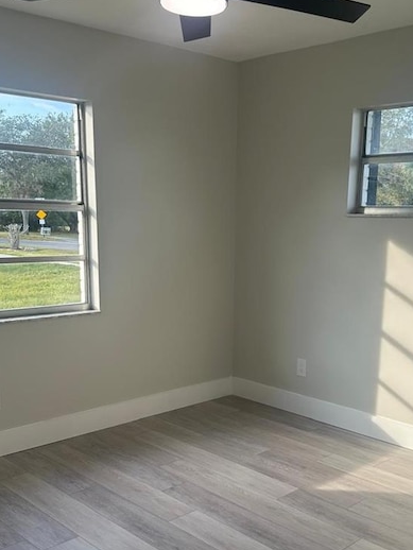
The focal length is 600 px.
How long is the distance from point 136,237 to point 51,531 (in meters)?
1.97

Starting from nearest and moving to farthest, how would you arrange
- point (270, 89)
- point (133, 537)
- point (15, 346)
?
point (133, 537)
point (15, 346)
point (270, 89)

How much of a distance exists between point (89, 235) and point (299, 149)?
1.51m

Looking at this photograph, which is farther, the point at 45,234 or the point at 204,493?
the point at 45,234

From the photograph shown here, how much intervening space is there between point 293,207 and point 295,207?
0.07ft

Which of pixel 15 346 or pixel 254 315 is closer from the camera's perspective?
pixel 15 346

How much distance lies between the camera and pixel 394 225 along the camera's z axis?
3.60m

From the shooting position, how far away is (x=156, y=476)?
3194 millimetres

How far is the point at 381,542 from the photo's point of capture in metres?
2.52

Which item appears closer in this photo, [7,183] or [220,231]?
[7,183]

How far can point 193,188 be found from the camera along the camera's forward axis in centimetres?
430

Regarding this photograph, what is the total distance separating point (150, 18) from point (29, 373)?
2119mm

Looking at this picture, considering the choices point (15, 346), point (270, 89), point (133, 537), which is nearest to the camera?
point (133, 537)

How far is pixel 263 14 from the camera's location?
10.7 ft

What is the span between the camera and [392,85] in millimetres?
3567

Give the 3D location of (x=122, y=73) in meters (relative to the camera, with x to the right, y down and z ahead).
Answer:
(-0.51, -1.23, 3.86)

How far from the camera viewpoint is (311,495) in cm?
296

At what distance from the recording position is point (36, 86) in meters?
3.51

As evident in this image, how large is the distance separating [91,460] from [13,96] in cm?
210

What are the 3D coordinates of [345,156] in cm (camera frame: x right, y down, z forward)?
(88, -74, 383)

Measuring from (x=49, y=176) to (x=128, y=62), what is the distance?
2.91ft

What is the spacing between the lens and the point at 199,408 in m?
4.35

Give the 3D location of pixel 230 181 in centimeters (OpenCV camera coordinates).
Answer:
(19, -69, 454)
